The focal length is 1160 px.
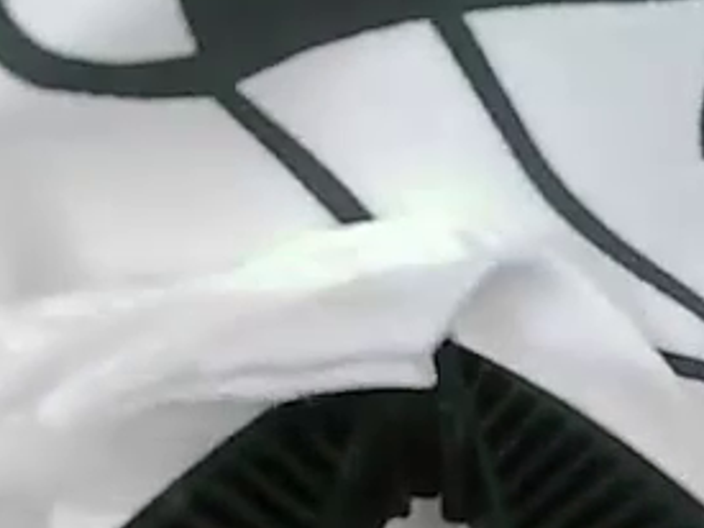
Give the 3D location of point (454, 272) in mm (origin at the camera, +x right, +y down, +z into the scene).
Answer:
(10, 1, 118)

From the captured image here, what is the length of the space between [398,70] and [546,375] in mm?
37

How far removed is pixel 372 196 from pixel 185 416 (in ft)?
0.102

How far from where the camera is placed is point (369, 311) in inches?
4.72

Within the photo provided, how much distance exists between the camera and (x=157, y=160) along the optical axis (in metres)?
0.118

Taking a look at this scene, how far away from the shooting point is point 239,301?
121mm

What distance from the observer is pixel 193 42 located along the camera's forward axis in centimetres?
11.3

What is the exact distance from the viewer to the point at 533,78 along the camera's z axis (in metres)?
0.113

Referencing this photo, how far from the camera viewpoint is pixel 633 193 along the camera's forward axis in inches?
4.60

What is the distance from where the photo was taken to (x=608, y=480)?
0.106 meters

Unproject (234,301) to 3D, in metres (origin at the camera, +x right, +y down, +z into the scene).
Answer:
(-0.012, 0.004, 0.121)

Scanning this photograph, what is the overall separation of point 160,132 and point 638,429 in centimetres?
5.9

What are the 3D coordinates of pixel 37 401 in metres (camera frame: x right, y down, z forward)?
(-0.032, 0.014, 0.126)

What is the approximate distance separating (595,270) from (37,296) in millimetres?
57

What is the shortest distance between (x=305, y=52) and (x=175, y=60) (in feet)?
0.040

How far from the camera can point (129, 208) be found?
0.394ft

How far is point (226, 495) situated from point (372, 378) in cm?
2.2

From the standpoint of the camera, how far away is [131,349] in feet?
0.404
